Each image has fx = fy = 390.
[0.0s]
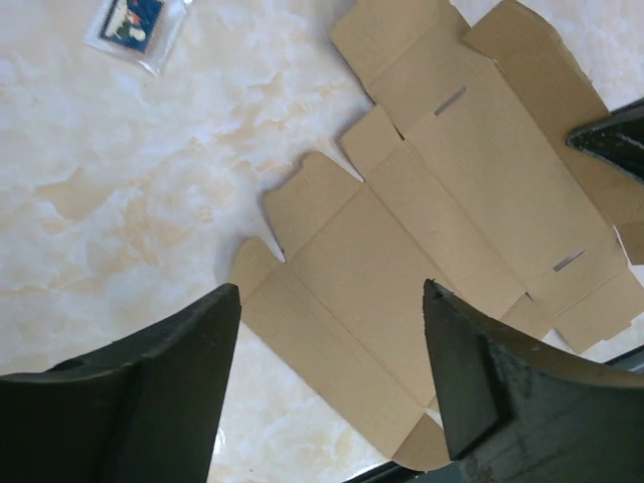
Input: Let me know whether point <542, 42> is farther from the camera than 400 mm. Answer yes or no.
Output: No.
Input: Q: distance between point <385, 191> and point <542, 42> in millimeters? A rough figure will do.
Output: 149 mm.
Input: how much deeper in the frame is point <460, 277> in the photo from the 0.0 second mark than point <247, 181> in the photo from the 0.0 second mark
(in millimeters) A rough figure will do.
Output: 62 mm.
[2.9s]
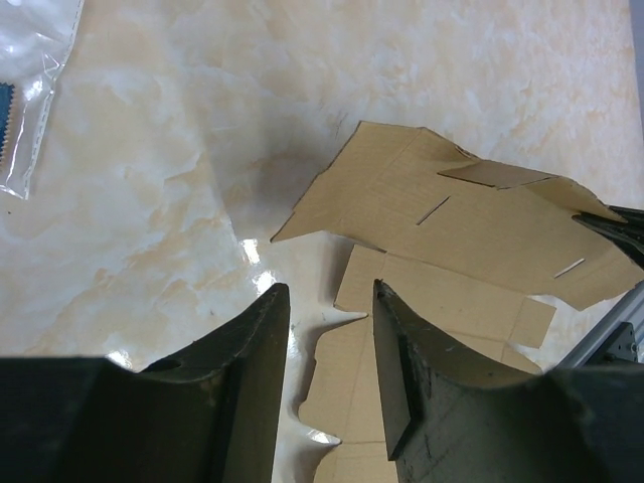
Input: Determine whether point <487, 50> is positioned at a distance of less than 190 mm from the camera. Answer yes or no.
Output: No.
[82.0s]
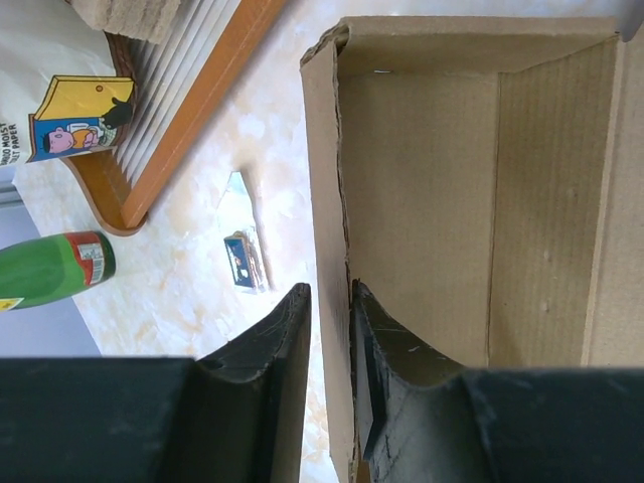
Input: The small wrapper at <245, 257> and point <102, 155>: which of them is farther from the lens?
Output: Point <102, 155>.
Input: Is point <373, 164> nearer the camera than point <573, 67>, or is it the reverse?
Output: Point <573, 67>.
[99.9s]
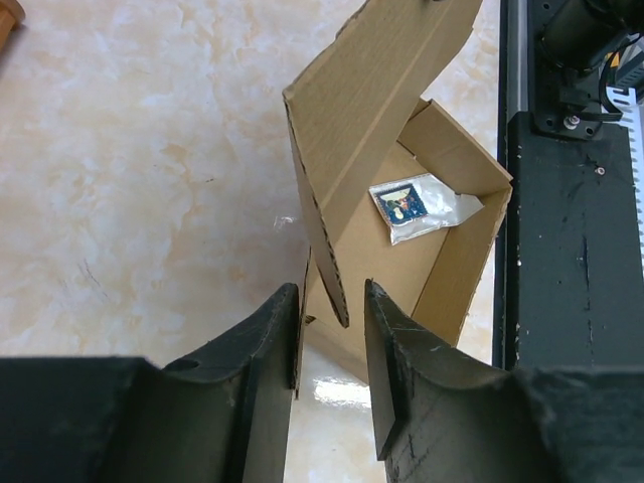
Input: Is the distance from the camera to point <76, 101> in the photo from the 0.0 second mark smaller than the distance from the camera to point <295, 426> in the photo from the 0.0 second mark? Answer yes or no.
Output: Yes.
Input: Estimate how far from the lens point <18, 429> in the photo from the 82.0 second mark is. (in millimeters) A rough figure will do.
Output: 31 mm.
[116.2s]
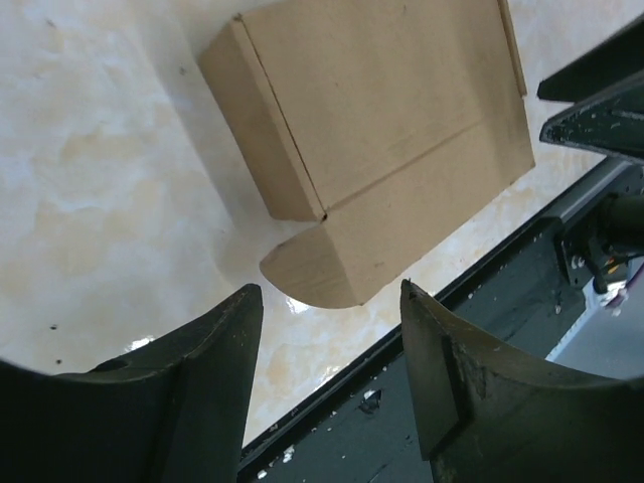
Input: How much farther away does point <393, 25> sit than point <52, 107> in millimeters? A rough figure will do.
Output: 32 mm.
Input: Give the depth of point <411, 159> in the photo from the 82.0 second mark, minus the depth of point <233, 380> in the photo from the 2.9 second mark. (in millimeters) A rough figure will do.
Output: 103 mm.
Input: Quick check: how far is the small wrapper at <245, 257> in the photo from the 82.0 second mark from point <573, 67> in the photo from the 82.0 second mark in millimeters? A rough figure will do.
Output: 230 mm.
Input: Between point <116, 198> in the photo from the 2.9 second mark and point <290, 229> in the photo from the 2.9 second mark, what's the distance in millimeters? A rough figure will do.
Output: 92 mm.
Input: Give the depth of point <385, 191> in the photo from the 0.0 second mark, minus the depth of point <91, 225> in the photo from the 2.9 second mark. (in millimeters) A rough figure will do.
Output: 129 mm.
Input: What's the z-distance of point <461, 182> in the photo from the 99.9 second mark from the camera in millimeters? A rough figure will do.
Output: 318 mm.
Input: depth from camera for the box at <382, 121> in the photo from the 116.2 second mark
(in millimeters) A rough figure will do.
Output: 197 mm.
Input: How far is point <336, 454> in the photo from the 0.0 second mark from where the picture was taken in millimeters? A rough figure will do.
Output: 300 mm.
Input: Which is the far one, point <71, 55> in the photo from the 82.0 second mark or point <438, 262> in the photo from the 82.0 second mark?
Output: Point <71, 55> in the photo from the 82.0 second mark.
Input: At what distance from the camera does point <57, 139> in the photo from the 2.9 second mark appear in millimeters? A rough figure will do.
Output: 180 mm.
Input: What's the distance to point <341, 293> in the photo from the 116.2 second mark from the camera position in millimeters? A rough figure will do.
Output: 194 mm.
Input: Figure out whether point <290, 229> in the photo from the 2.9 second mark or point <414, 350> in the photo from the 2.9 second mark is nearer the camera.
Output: Point <414, 350> in the photo from the 2.9 second mark.
